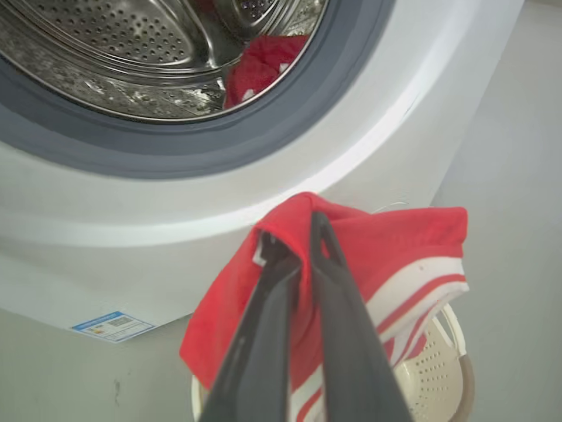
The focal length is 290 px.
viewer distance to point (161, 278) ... 41 cm
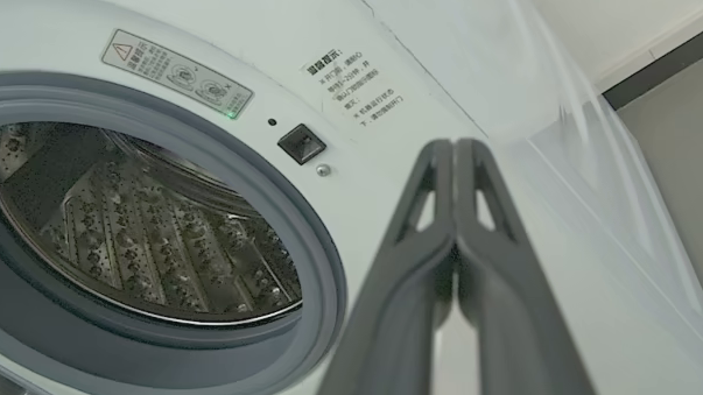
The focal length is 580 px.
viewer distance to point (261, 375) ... 54 cm
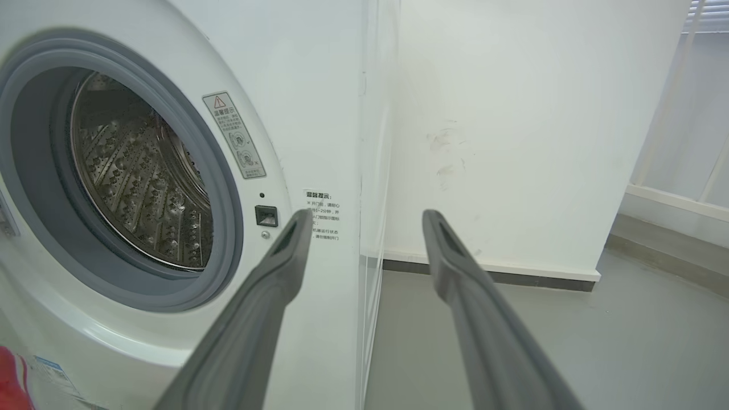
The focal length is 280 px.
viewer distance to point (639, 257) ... 110 cm
